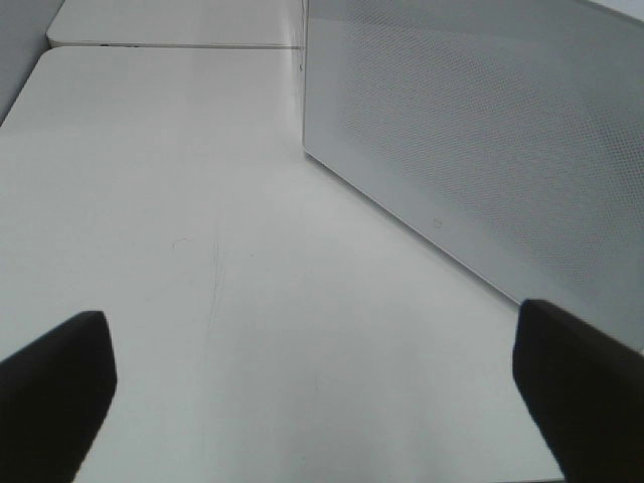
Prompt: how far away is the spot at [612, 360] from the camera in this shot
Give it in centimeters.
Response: That's 8.9 cm.

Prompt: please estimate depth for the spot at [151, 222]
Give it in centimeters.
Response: About 46.5 cm.

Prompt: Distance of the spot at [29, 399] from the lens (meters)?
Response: Its depth is about 0.088 m.

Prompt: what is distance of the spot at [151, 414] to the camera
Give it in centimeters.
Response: Around 34.7 cm.

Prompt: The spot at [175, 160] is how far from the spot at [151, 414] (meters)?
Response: Looks like 0.266 m.

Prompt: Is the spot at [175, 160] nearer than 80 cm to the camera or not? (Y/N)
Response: Y

